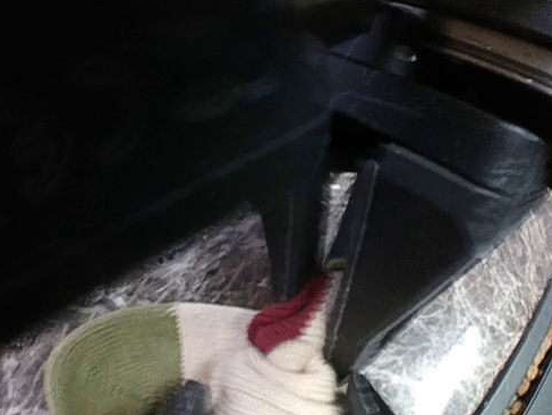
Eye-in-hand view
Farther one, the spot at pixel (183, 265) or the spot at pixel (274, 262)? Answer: The spot at pixel (183, 265) is further away.
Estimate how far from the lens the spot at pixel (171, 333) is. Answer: Estimated at 123 mm.
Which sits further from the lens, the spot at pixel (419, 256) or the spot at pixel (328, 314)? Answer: The spot at pixel (328, 314) sits farther back.
